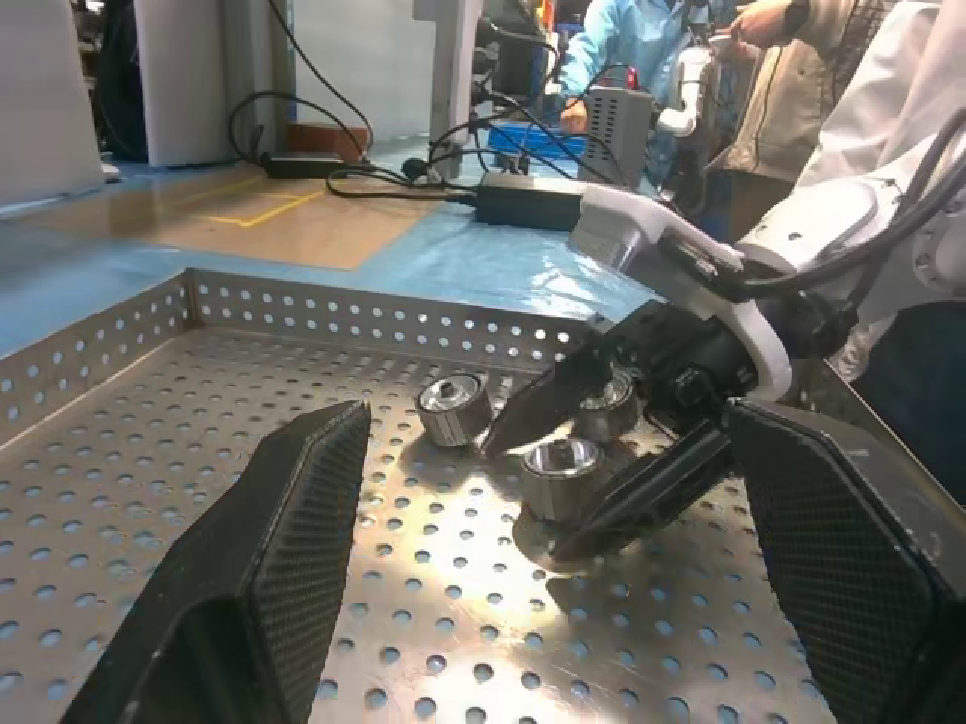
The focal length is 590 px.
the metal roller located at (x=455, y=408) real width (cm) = 3.4
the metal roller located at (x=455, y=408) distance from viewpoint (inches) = 11.0
